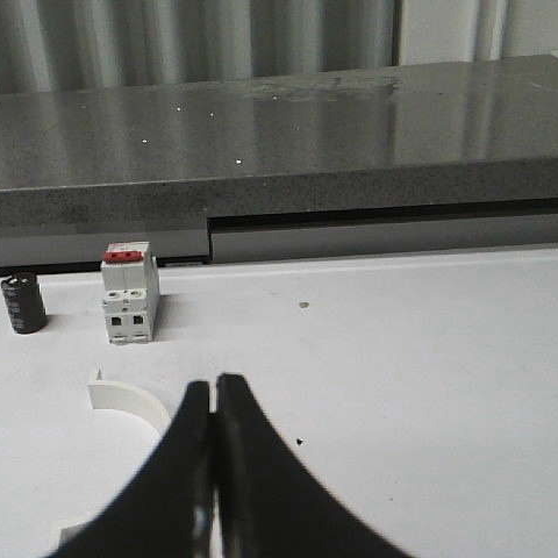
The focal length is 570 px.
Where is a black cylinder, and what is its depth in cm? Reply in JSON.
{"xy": [21, 291], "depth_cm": 48.4}
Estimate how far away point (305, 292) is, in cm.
52.9
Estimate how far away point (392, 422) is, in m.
0.371
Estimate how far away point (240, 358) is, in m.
0.446
